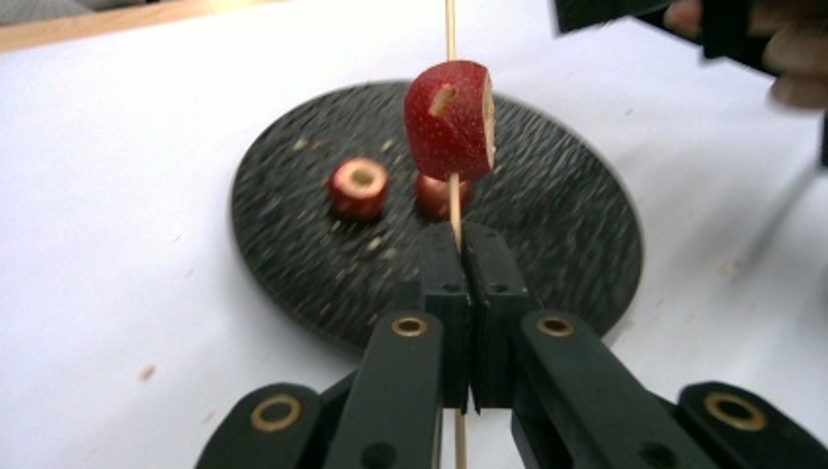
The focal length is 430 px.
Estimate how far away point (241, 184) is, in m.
0.206
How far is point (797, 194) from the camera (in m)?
0.288
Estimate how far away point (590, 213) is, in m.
0.229
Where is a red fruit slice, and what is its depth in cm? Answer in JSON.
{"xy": [450, 102], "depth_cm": 8.7}
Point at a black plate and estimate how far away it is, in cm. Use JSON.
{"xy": [329, 264], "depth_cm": 19.1}
